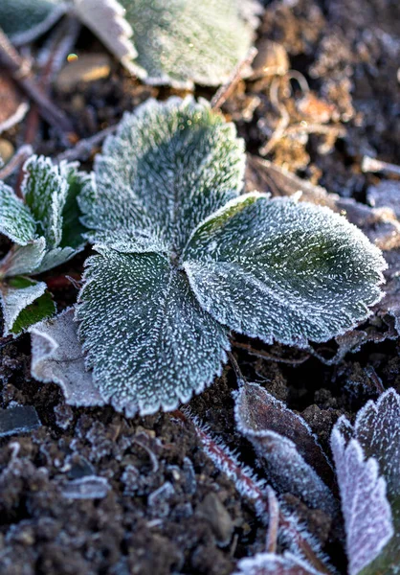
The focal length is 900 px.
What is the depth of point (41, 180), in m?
0.281
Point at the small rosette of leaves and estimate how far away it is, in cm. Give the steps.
Location: (203, 259)
Endpoints: (85, 221), (378, 299)
Span in the image = sqrt((378 - 85)^2 + (299 - 221)^2) = 303 px
Actual span: about 9.0 cm
Distance from the camera = focal length * actual span / span in the image = 900 * 9.0 / 303 = 26.7 cm
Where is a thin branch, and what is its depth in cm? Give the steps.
Location: (269, 356)
Endpoints: (233, 346), (303, 362)
Span in the image = sqrt((303 - 233)^2 + (362 - 346)^2) = 72 px
Actual span: about 2.2 cm
Distance from the camera = focal length * actual span / span in the image = 900 * 2.2 / 72 = 27.5 cm
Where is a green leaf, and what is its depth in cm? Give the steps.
Location: (283, 269)
Endpoints: (184, 252), (379, 288)
Span in the image = sqrt((379 - 184)^2 + (288 - 252)^2) = 198 px
Actual span: about 5.9 cm
Distance from the camera = focal length * actual span / span in the image = 900 * 5.9 / 198 = 26.8 cm
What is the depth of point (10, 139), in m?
0.336
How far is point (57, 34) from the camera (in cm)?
35.5
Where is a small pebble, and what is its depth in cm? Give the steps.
Location: (83, 71)
Endpoints: (55, 83), (110, 59)
Span in the image = sqrt((110 - 55)^2 + (83 - 59)^2) = 60 px
Actual span: about 2.3 cm
Distance from the camera = focal length * actual span / span in the image = 900 * 2.3 / 60 = 34.5 cm
